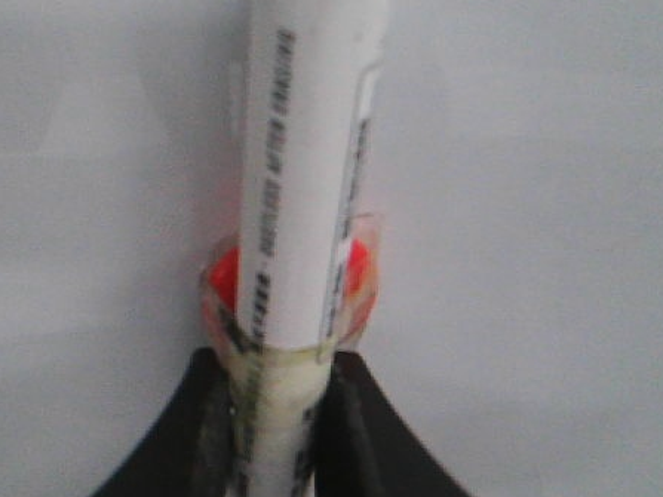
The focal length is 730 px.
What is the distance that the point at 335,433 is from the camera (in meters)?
0.095

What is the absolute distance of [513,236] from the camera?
0.121 metres

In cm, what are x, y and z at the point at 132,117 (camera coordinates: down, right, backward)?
(-1.8, -2.7, -9.8)

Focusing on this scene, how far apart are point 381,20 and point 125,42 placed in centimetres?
3.4

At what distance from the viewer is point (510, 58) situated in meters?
0.099

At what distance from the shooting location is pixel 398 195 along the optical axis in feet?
0.370

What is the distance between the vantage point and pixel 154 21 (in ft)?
0.294

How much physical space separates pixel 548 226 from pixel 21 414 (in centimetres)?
10.3

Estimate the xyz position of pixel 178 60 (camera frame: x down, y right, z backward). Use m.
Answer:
(-0.025, -0.020, -0.094)

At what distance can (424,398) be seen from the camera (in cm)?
14.9

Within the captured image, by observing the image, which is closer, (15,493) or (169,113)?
(169,113)

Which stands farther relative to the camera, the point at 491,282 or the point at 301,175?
the point at 491,282

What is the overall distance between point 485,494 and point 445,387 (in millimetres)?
42

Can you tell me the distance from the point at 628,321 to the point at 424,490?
0.074 meters

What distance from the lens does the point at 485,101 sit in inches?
4.05

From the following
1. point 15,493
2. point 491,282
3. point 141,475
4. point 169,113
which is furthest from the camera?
point 15,493

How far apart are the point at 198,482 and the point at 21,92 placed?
0.180 feet

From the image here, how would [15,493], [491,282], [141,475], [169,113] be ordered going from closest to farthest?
[141,475]
[169,113]
[491,282]
[15,493]

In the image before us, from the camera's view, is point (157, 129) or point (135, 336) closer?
point (157, 129)

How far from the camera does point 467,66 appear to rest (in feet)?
0.324

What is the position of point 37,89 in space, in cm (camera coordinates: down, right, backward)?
(-2.1, -3.9, -9.4)

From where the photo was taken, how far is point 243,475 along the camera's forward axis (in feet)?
0.355
